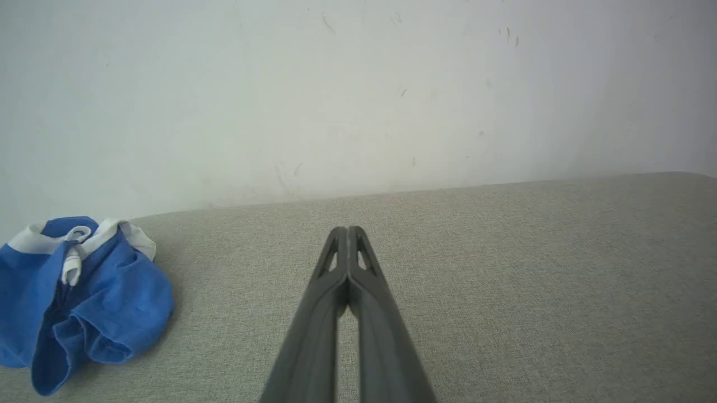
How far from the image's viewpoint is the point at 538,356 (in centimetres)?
19.1

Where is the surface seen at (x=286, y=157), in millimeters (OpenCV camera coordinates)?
(-134, -68, 513)

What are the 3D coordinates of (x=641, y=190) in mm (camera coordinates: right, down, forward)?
(362, -5, 335)

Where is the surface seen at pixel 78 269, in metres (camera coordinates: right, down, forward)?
(-0.235, 0.064, 0.219)

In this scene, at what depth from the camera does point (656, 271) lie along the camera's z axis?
0.766 feet

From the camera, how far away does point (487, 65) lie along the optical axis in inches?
17.73

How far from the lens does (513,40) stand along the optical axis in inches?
16.90

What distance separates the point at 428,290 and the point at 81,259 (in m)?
0.311

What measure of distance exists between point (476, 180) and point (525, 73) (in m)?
0.221

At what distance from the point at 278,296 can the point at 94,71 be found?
447 mm

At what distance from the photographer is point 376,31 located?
1.319 ft

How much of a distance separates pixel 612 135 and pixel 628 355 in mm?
565

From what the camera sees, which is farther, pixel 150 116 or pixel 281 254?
pixel 150 116

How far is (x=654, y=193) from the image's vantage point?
1.069 feet

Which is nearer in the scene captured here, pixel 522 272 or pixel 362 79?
pixel 522 272

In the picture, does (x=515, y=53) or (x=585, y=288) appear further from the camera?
(x=515, y=53)

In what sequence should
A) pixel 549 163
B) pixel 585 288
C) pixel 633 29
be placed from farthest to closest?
1. pixel 549 163
2. pixel 633 29
3. pixel 585 288

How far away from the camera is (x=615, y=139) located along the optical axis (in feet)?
1.860

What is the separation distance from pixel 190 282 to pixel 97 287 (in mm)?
79

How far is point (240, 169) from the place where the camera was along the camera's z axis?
1.700 ft

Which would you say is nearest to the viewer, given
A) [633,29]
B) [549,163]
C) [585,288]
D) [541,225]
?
[585,288]

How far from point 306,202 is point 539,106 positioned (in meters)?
0.461

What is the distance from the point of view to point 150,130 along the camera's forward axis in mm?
454
